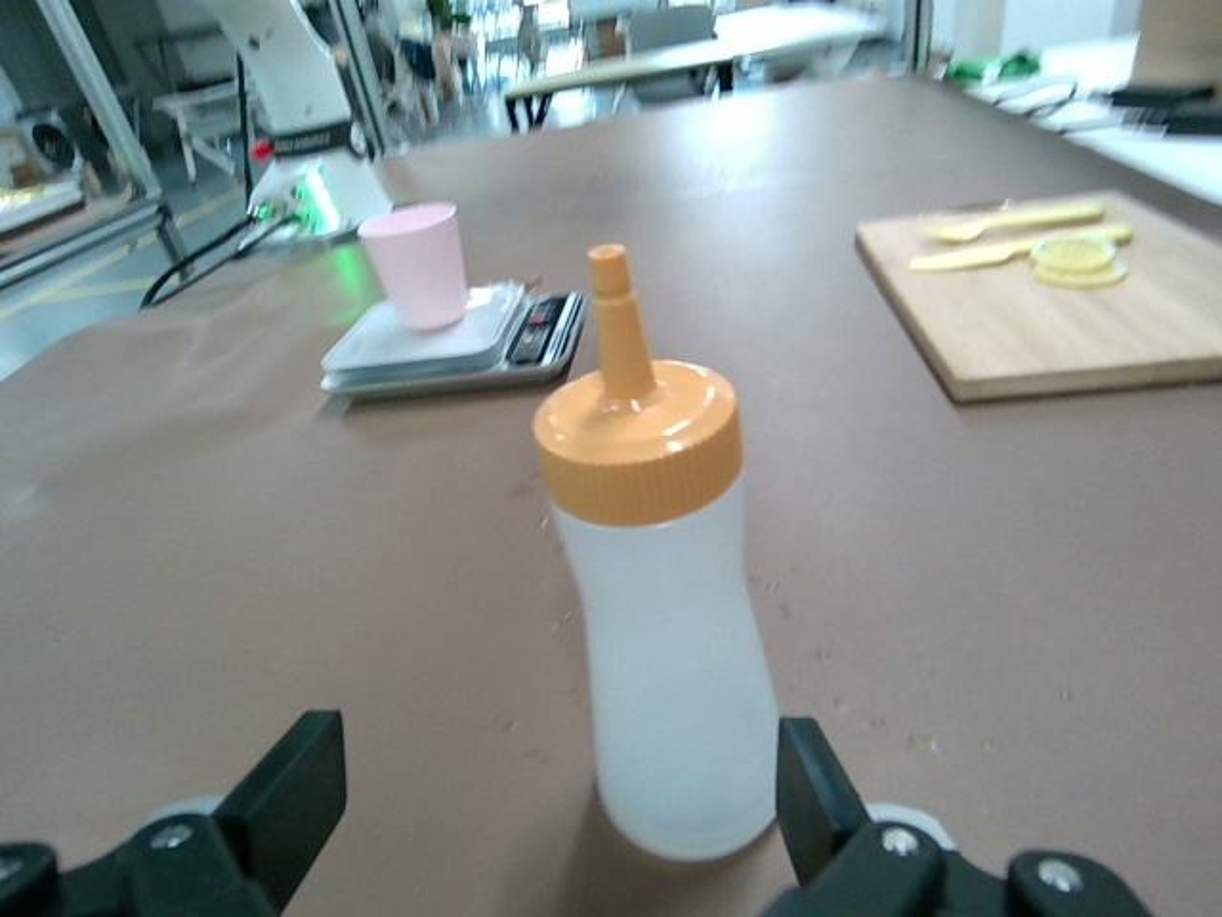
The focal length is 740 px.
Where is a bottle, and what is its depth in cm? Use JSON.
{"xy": [638, 440], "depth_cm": 17.3}
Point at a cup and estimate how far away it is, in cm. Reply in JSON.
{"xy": [413, 247], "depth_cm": 55.2}
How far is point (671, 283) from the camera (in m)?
0.714
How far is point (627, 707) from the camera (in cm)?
22.2
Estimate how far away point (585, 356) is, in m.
0.600
